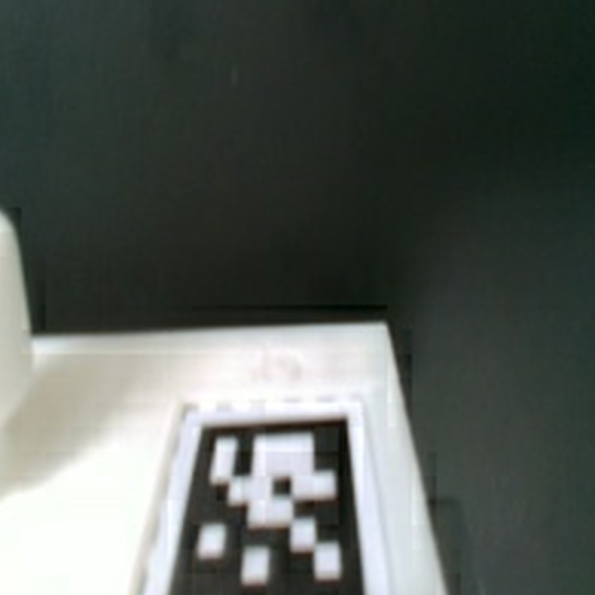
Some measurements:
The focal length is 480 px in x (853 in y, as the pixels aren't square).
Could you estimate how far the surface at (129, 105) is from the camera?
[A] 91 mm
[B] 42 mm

A

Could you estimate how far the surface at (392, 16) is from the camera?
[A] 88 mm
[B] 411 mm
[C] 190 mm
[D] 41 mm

A

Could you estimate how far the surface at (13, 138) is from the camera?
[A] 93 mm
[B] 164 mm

A

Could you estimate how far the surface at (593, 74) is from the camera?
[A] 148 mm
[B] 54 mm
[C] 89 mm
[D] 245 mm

C

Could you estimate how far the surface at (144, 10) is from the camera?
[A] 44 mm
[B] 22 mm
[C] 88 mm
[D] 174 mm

C

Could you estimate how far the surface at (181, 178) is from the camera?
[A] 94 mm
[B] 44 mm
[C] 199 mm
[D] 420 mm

A

